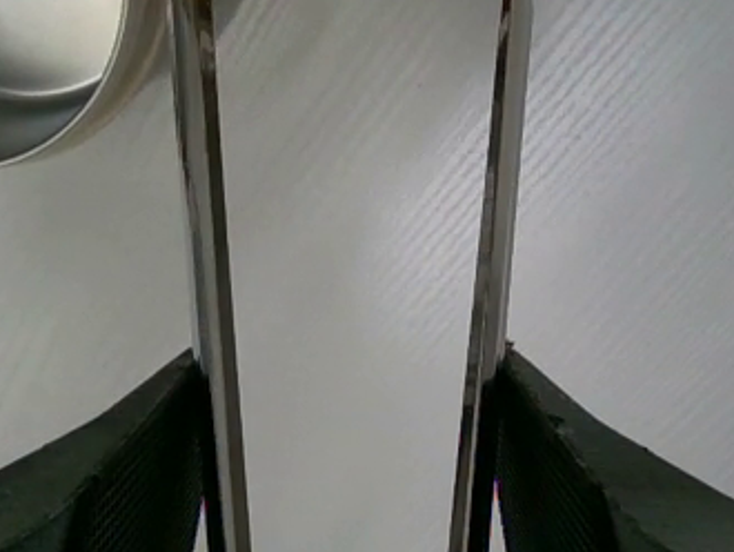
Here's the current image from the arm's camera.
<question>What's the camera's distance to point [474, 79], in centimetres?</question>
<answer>24.5 centimetres</answer>
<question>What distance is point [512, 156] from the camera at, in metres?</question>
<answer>0.254 metres</answer>
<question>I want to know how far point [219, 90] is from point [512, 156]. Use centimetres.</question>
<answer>8.8 centimetres</answer>
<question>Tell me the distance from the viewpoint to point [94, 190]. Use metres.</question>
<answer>0.275 metres</answer>
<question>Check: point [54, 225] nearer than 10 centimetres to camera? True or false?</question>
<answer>false</answer>
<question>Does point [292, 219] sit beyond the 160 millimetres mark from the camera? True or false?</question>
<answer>true</answer>
